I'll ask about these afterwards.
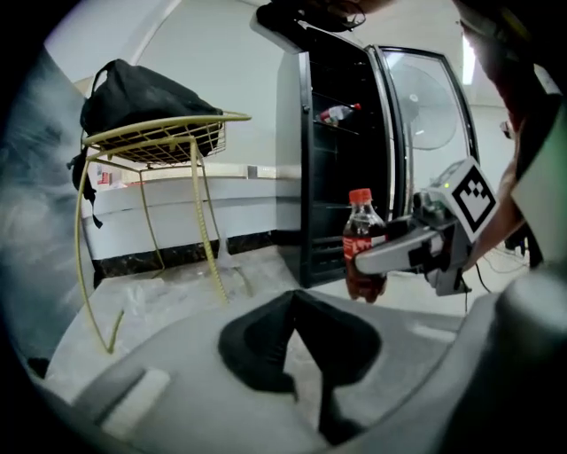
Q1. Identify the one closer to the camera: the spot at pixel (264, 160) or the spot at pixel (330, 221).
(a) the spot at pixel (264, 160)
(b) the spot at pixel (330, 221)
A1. b

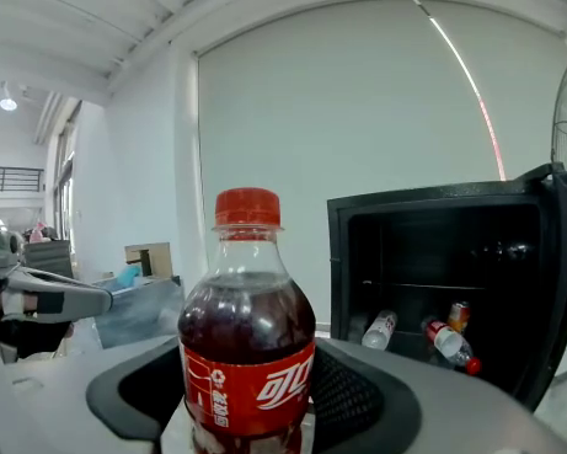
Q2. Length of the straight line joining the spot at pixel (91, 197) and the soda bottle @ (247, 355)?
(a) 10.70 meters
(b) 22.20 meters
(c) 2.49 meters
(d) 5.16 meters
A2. c

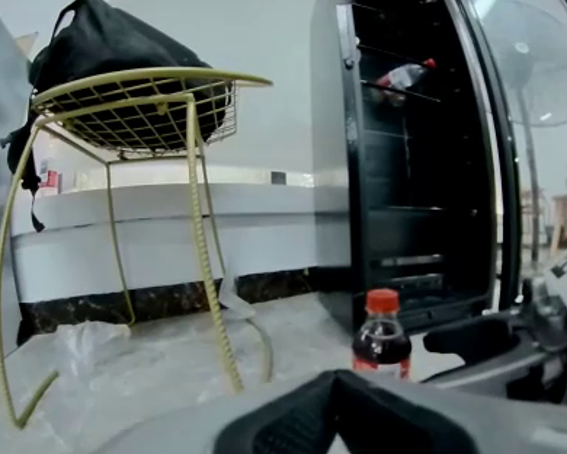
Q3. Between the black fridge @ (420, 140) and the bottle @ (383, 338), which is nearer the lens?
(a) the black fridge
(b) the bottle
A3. b

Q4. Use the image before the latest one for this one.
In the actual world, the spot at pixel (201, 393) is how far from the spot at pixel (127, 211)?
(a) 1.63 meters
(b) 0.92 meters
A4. a

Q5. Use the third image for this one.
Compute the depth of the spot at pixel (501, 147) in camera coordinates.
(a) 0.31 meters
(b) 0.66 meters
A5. a

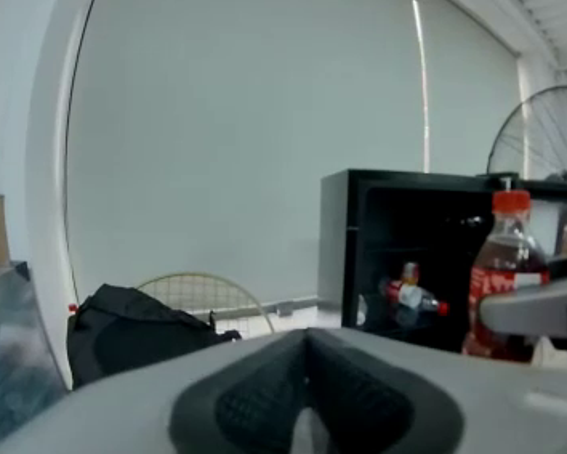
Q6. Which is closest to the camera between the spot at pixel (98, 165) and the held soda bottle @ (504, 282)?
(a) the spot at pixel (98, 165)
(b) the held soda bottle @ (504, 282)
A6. b

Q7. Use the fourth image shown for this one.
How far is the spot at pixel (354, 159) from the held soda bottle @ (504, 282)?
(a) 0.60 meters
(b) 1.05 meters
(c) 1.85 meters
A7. b

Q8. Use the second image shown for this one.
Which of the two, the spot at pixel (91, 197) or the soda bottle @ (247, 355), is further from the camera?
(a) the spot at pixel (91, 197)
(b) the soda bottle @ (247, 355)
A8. a

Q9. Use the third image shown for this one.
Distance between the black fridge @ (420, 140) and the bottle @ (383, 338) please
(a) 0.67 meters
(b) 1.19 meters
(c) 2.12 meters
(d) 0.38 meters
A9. a

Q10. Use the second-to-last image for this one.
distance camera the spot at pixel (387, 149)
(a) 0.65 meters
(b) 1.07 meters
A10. a

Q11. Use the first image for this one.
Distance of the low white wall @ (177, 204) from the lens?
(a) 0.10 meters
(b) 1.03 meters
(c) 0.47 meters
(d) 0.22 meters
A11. c

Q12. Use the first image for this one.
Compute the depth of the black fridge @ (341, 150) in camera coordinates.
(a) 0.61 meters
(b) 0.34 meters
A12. a

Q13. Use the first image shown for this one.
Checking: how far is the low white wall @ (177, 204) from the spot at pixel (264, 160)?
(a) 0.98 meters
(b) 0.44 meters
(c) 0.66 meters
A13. c

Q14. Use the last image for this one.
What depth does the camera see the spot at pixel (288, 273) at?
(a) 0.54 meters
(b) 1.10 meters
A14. b

